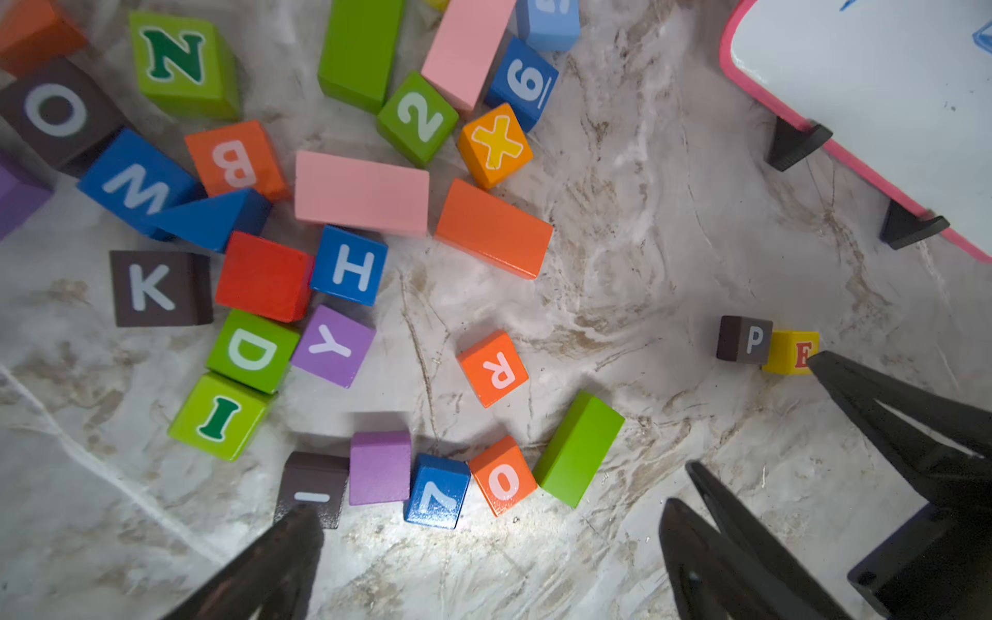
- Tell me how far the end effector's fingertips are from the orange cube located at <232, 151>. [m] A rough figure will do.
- 0.17 meters.
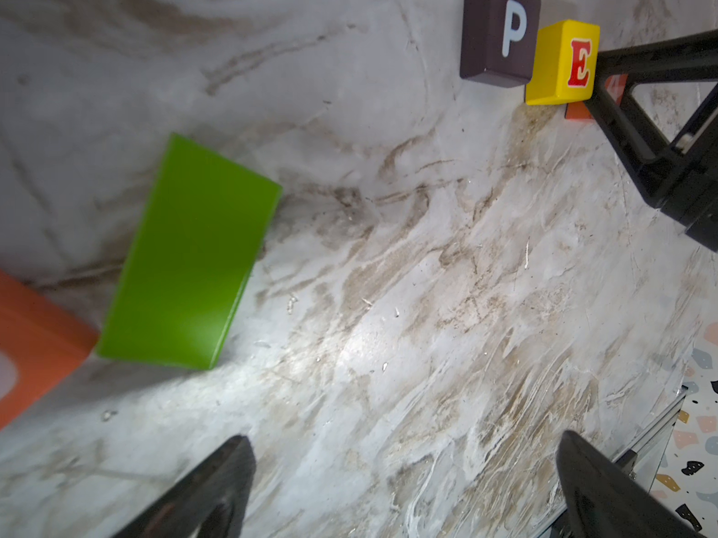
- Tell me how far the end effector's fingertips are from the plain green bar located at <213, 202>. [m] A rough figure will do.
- 0.09 meters.
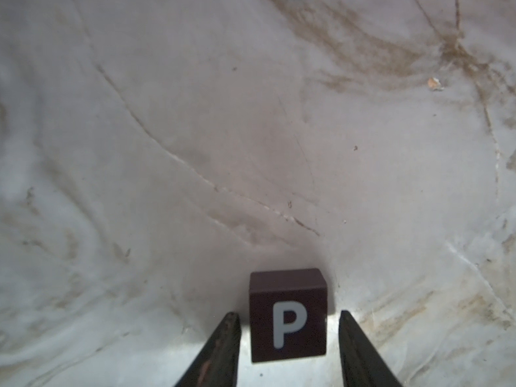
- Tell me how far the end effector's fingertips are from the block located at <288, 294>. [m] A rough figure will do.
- 0.02 meters.
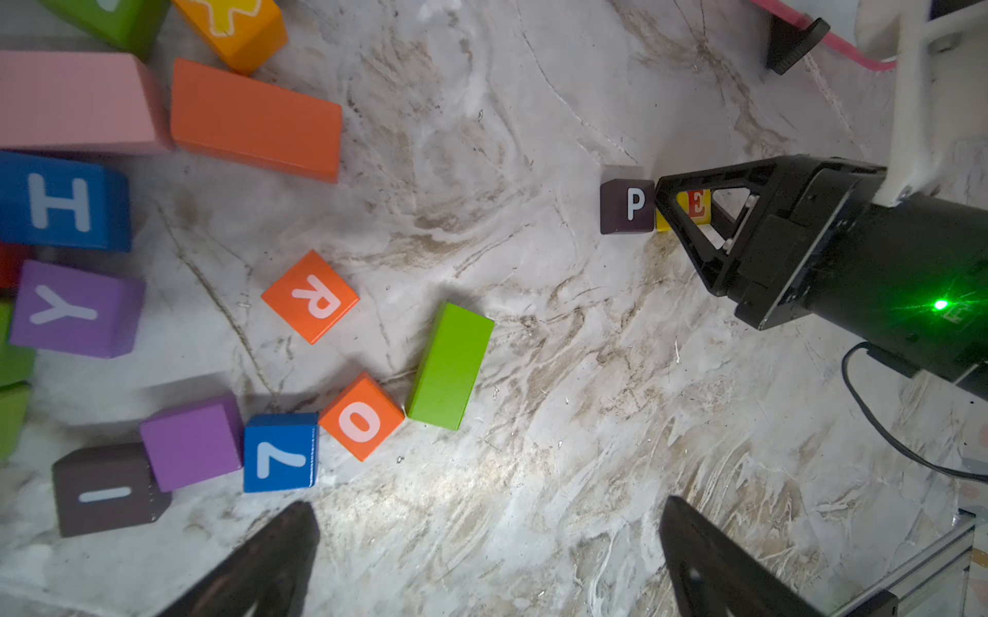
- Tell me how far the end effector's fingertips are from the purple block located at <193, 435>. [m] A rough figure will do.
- 0.13 meters.
